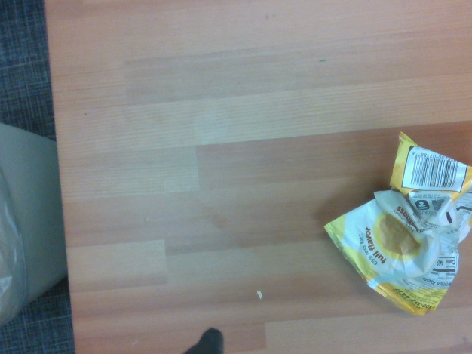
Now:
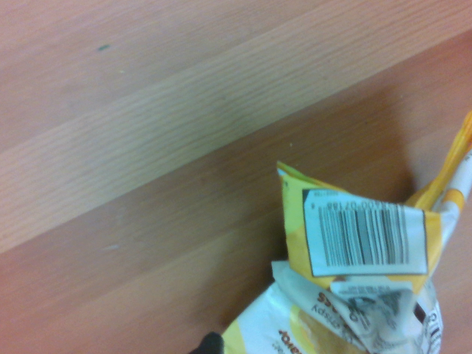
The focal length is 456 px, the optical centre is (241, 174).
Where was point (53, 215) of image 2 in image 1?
[267, 133]
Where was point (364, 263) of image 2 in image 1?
[430, 185]
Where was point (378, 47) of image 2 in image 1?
[467, 107]
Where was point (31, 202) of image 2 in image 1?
[260, 123]
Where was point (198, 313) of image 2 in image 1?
[318, 214]
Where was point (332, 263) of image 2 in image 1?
[414, 182]
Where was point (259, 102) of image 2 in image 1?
[392, 113]
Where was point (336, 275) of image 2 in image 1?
[414, 189]
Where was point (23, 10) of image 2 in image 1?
[293, 32]
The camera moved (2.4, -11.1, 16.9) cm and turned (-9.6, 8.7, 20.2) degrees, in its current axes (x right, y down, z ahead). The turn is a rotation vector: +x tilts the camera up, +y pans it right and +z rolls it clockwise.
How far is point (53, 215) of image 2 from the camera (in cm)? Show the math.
In image 1: (267, 133)
Lens distortion: small
With the camera's turn undone = (267, 133) rotated by (9.6, -8.7, -20.2) degrees = (169, 61)
Shift in y = 61 − 215 = -154 px
Pixels from centre = 61 − 174 = -113 px
Depth = (focal length × move down − pixels from centre × move ahead) ÷ shift = (456 × (-11.1) − (-113) × 16.9) ÷ (-154) = (-5061.6 − (-1909.7)) ÷ (-154) = -3151.9 ÷ (-154) = 20.5 cm
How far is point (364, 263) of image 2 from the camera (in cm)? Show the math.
In image 1: (430, 185)
Lens distortion: small
With the camera's turn undone = (430, 185) rotated by (9.6, -8.7, -20.2) degrees = (337, 58)
Shift in y = 58 − 263 = -205 px
Pixels from centre = 58 − 174 = -116 px
Depth = (focal length × move down − pixels from centre × move ahead) ÷ shift = (456 × (-11.1) − (-116) × 16.9) ÷ (-205) = (-5061.6 − (-1960.4)) ÷ (-205) = -3101.2 ÷ (-205) = 15.1 cm
